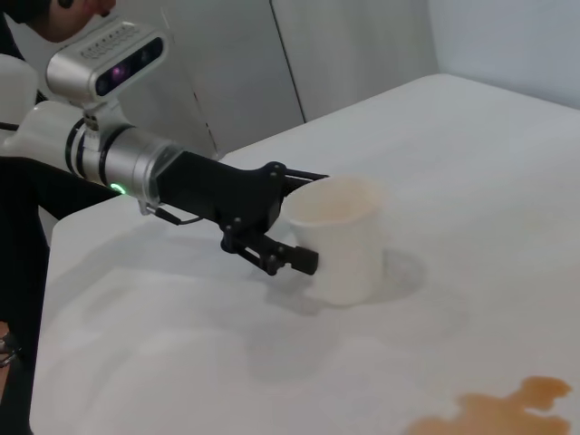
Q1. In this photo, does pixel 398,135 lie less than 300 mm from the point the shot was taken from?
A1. No.

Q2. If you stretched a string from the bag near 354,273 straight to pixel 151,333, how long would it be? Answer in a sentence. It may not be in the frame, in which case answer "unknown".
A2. unknown

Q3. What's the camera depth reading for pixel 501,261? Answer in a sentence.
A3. The z-distance from the camera to pixel 501,261 is 421 mm.

